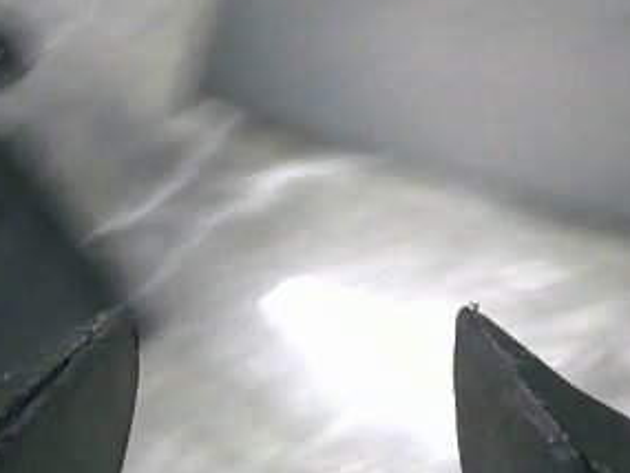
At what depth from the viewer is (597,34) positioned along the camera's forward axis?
0.224 meters

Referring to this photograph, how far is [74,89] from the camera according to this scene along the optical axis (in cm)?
32.5

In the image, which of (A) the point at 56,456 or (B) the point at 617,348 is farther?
(B) the point at 617,348

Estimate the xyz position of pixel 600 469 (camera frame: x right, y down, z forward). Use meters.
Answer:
(0.027, 0.022, 0.081)

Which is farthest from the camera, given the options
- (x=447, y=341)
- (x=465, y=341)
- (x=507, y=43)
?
(x=447, y=341)

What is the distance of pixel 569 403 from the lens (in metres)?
0.100

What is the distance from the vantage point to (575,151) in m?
0.226

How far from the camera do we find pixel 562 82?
0.228 m

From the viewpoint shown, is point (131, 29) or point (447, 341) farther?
point (131, 29)

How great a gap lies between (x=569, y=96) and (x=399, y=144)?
4.8 centimetres

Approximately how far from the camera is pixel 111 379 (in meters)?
0.132

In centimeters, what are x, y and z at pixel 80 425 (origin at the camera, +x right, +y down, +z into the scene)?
(-3.1, 2.5, 11.6)

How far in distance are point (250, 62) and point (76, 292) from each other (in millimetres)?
108

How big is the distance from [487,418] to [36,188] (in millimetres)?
252

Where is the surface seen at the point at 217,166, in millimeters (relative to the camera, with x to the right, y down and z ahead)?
(-33, -24, 299)

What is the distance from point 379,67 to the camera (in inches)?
9.80

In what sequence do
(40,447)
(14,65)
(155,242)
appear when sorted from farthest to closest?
1. (155,242)
2. (14,65)
3. (40,447)

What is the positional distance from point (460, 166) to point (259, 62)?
71mm

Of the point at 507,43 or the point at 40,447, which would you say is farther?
the point at 507,43

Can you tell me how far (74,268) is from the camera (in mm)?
317

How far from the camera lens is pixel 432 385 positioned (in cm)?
26.7

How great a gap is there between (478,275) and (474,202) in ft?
0.072
